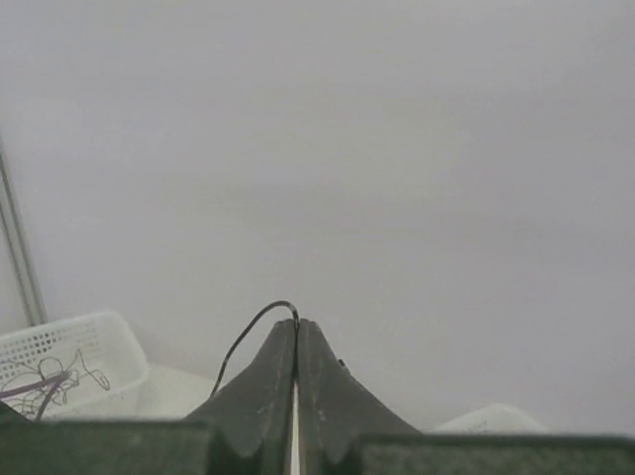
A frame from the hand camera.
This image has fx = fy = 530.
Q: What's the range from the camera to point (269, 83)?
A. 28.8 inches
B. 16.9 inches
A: A. 28.8 inches
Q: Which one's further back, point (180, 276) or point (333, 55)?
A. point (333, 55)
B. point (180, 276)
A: B. point (180, 276)
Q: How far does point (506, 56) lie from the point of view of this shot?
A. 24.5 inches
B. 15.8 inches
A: A. 24.5 inches
